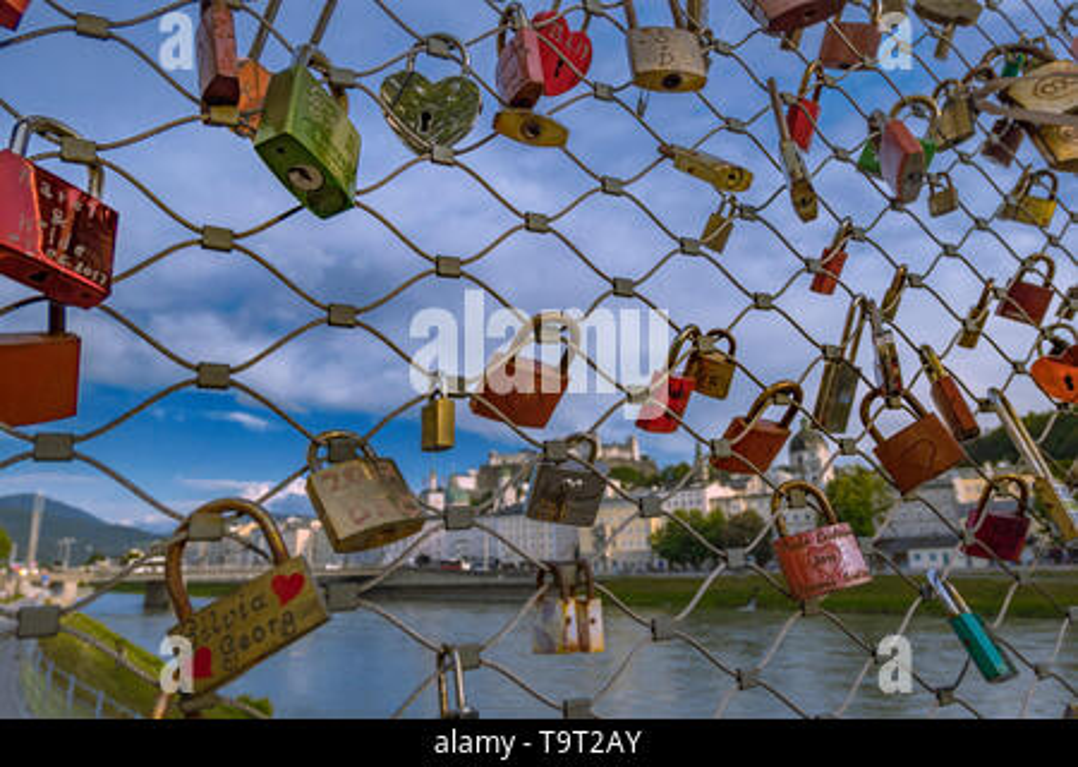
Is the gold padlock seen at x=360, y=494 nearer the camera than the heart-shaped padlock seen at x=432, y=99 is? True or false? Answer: true
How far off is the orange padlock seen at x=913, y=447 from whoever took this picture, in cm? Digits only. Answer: 44.6
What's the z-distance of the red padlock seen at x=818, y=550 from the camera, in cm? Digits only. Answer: 39.2
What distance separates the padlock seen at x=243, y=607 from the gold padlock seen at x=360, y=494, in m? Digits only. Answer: 0.053
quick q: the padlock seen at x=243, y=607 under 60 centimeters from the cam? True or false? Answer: true
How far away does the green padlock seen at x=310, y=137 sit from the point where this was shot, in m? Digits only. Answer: 0.290
